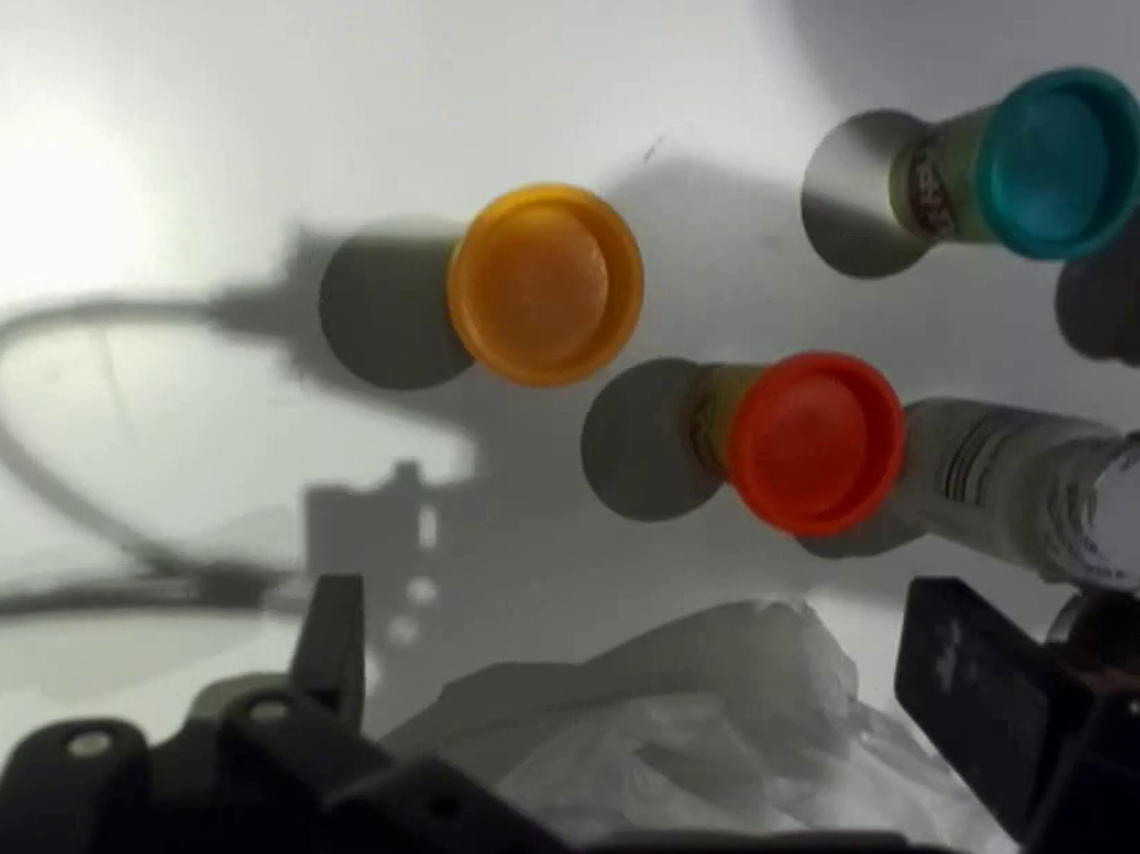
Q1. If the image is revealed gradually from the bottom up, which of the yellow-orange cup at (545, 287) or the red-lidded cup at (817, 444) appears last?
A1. the yellow-orange cup

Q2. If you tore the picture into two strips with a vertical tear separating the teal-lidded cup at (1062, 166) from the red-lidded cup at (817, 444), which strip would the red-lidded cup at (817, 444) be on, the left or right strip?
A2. left

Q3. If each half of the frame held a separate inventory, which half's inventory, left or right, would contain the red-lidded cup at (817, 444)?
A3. right

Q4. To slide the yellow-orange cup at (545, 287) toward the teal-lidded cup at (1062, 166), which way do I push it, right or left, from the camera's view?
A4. right

